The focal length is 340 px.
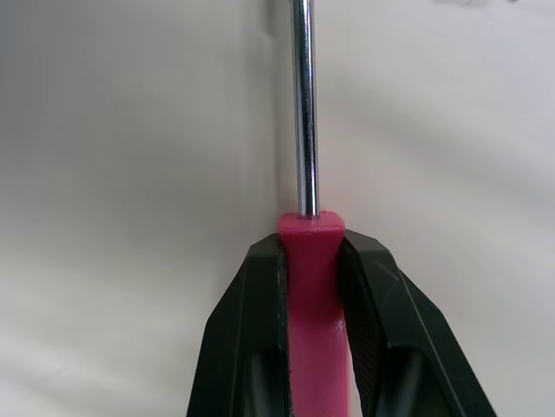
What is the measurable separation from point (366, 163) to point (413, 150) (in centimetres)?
1.4

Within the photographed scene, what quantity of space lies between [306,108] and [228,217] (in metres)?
0.04

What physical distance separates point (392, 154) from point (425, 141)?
10 millimetres

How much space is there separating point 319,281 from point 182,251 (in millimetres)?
48

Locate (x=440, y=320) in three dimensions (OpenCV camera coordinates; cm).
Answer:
(3.0, 2.1, 6.4)

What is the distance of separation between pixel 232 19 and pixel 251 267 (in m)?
0.07

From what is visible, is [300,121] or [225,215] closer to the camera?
[300,121]

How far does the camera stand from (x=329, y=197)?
10.2cm

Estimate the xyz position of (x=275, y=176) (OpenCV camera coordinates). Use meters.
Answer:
(-0.002, -0.010, 0.102)

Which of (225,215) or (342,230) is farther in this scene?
(225,215)

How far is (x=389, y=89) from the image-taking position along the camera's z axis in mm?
93

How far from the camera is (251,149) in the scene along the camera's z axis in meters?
0.10

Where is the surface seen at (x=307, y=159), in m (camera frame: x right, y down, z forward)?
(0.007, -0.013, 0.087)

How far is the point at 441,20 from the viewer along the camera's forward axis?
0.09m

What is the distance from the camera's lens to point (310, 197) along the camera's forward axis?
0.294 feet

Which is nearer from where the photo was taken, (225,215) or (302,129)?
(302,129)

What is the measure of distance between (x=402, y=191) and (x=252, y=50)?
0.06 m

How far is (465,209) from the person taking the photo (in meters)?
0.10

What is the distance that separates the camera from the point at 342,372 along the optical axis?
0.10 meters

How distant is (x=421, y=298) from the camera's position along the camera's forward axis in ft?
0.22

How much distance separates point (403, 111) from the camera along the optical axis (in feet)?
0.31
